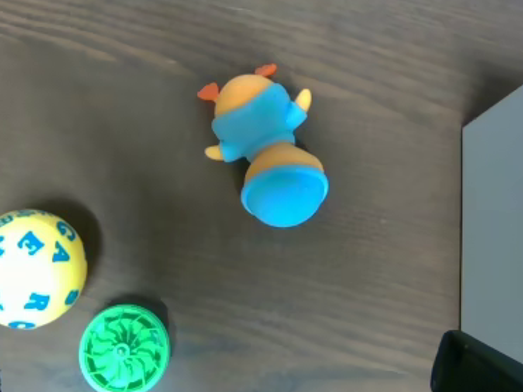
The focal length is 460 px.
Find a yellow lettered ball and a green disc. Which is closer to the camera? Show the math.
Yellow lettered ball: pixel (26, 261), depth ≈ 23.5 cm
Green disc: pixel (126, 350), depth ≈ 25.8 cm
Depths: 23.5 < 25.8
Answer: yellow lettered ball
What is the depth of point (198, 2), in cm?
36.2
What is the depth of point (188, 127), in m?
0.330
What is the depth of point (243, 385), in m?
0.283
